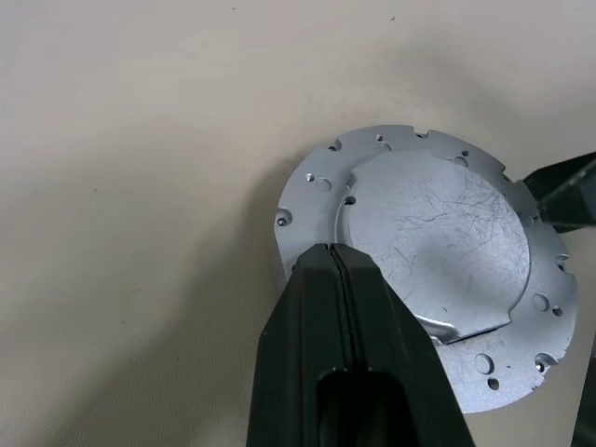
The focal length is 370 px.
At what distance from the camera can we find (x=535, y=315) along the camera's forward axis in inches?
4.31

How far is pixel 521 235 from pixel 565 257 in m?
0.022

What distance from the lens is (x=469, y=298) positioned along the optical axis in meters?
0.104

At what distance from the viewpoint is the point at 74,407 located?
10.5 cm

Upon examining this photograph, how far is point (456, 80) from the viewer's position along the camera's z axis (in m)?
0.195

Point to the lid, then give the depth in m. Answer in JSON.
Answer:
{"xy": [438, 251], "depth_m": 0.109}

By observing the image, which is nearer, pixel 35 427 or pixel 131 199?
pixel 35 427

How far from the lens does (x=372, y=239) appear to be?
0.108m

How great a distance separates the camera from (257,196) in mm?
144

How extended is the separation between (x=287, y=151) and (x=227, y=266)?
0.189 ft

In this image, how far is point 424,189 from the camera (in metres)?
0.118

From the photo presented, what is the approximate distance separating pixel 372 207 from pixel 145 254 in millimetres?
80

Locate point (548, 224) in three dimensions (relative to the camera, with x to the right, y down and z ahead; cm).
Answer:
(8.8, 0.0, 12.6)

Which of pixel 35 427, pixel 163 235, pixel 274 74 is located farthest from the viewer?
pixel 274 74

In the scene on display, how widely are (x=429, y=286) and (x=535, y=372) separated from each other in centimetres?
3.9

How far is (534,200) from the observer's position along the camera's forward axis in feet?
0.429

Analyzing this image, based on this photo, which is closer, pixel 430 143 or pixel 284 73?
pixel 430 143

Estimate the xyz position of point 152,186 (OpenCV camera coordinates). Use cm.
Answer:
(-5.6, -1.5, 14.0)
